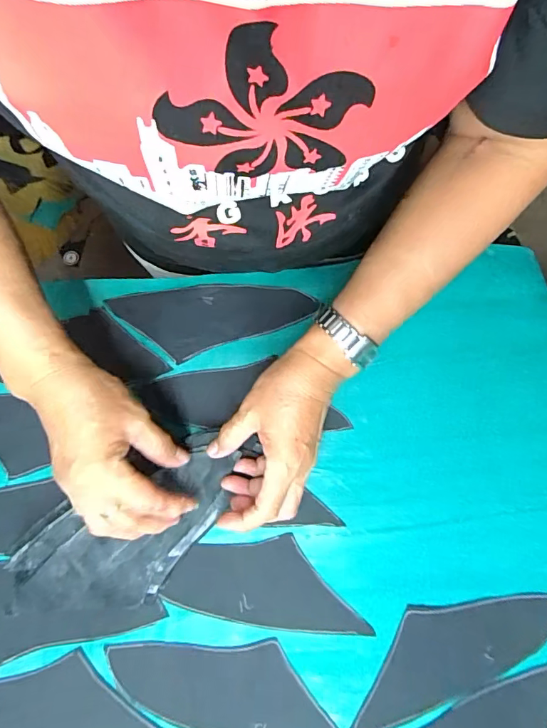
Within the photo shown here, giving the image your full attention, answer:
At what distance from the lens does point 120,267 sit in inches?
46.95

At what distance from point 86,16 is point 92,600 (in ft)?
1.248

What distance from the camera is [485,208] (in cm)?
28.9

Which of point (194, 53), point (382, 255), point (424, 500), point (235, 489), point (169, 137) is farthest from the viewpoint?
point (424, 500)

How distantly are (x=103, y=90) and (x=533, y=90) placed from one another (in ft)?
0.675

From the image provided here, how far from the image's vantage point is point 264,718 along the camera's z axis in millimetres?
388

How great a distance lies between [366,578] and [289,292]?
10.50 inches

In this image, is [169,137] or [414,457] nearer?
[169,137]

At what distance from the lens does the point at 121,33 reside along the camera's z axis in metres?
0.153

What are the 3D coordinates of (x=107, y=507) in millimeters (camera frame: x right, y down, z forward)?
(-115, 99, 330)

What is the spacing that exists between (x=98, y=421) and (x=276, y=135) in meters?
0.221

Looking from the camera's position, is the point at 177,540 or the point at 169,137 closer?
the point at 169,137

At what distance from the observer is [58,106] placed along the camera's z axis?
0.179 m

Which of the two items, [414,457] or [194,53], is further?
[414,457]

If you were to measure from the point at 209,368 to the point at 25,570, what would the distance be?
0.215 meters

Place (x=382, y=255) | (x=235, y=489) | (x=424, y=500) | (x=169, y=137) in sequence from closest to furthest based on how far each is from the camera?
1. (x=169, y=137)
2. (x=382, y=255)
3. (x=235, y=489)
4. (x=424, y=500)

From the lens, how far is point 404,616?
0.398 m

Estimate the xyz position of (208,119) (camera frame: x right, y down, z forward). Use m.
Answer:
(-0.028, -0.105, 0.188)

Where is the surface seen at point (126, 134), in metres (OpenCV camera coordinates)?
(-0.063, -0.099, 0.190)

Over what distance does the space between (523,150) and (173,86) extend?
21.9 centimetres

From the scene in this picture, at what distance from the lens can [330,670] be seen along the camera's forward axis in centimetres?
39.0

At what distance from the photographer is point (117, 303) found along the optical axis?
44.6 cm

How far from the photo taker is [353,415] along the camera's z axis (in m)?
0.427
